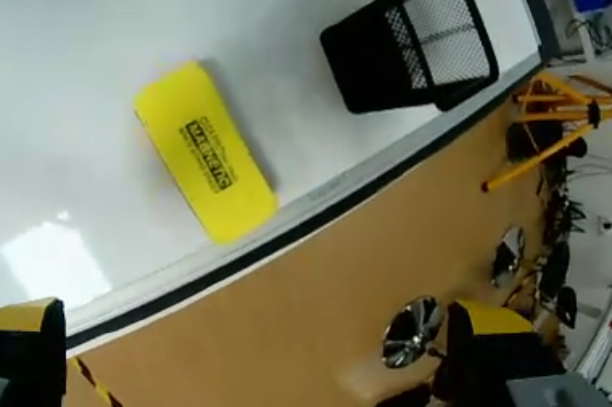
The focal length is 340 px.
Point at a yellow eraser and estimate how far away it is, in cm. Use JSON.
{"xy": [181, 111], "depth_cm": 19.9}
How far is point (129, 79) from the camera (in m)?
0.213
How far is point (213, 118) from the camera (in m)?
0.204
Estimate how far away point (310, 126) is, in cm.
25.2
